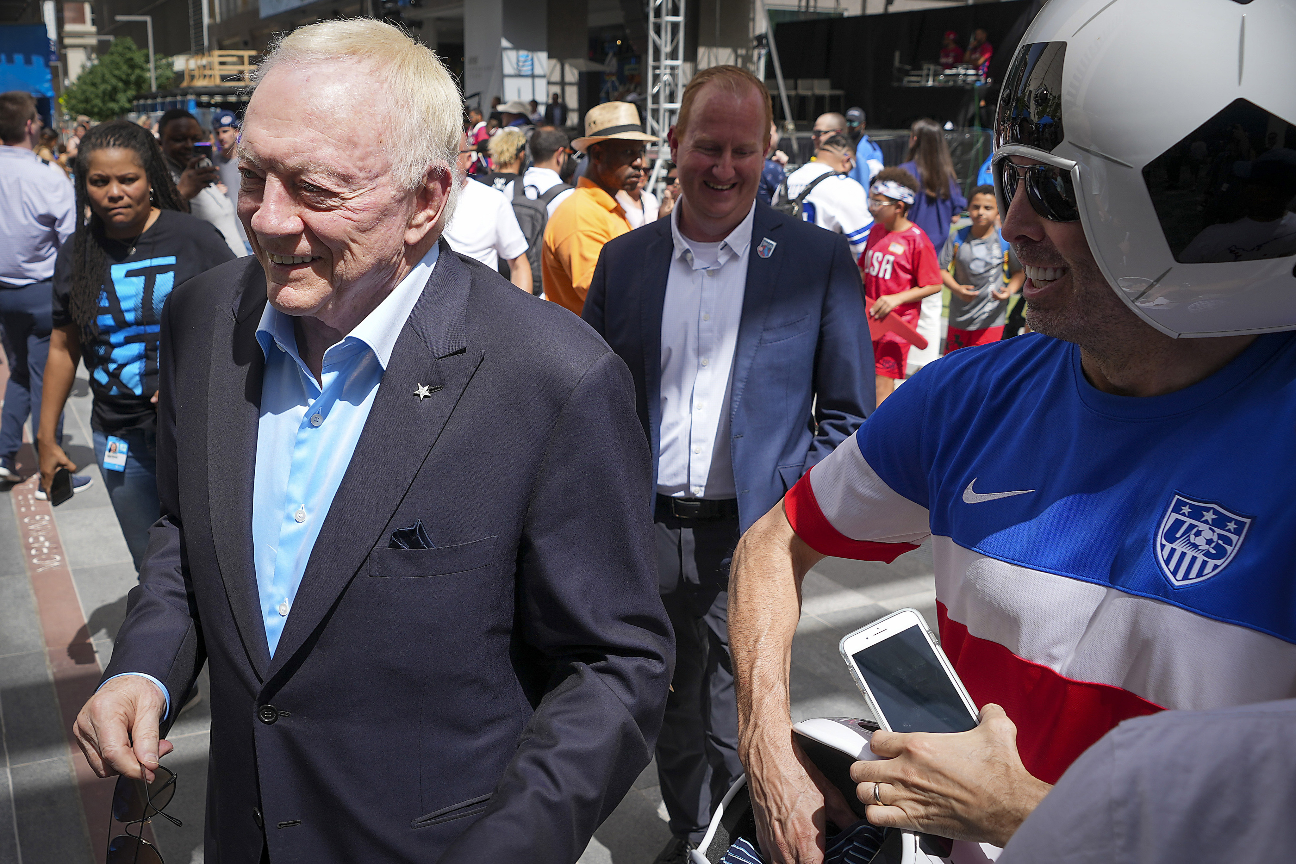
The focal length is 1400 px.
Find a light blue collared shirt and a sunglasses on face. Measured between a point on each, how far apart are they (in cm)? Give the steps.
Light blue collared shirt: pixel (310, 441), depth: about 179.2 cm
Sunglasses on face: pixel (1041, 189), depth: about 155.3 cm
Difference across the image: about 91.5 cm
Depth difference = 179.2 - 155.3 = 23.9 cm
Distance = sqrt(difference across the image^2 + depth difference^2) = sqrt(91.5^2 + 23.9^2) = 94.6 cm
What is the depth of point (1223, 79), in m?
1.439
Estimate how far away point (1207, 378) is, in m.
1.494
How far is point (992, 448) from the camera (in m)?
1.617
